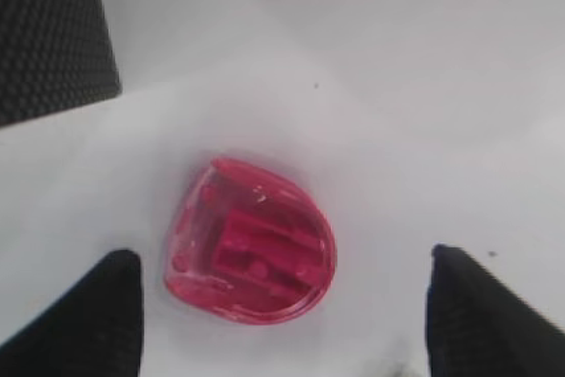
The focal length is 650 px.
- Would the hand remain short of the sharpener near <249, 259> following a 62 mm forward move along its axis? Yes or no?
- No.
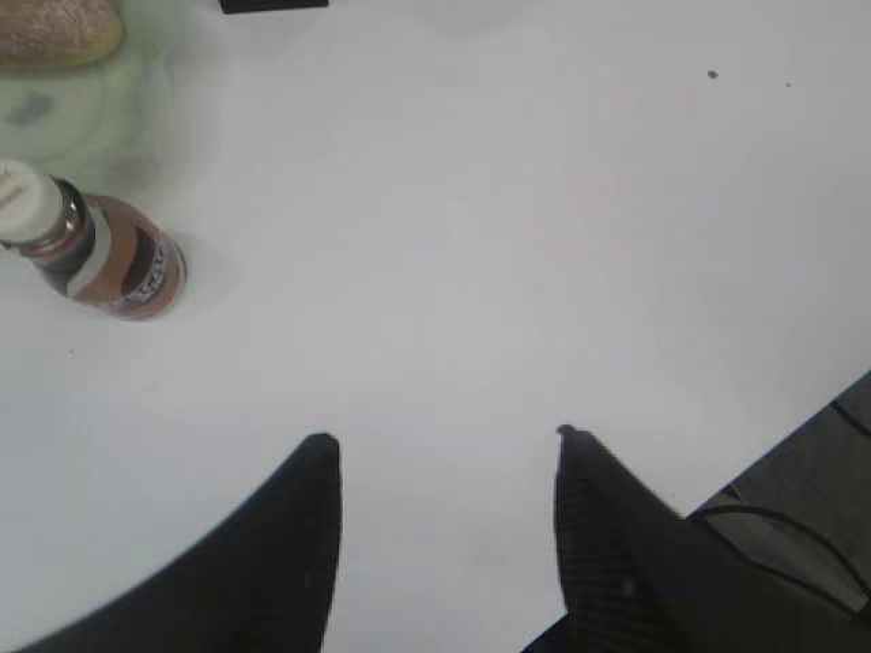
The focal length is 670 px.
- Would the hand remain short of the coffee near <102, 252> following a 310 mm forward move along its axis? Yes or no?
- No.
